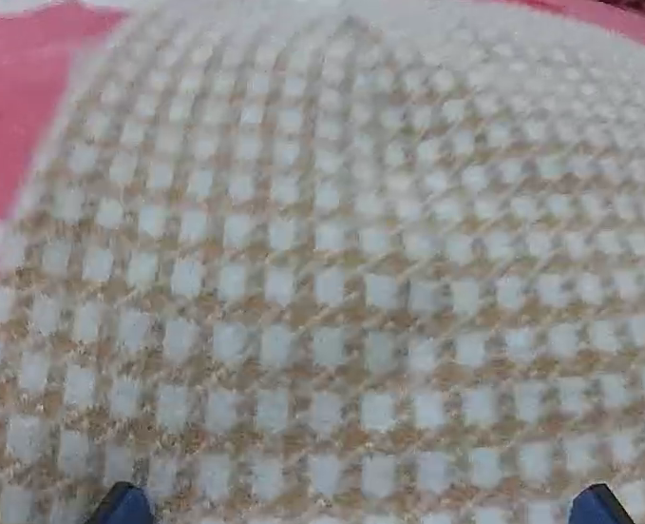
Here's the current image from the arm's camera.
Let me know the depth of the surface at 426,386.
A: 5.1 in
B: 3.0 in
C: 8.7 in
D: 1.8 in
A

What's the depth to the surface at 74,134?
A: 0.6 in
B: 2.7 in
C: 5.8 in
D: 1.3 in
C

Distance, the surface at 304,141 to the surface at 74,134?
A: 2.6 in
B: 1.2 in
A

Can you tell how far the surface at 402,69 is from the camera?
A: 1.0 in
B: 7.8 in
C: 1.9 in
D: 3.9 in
B

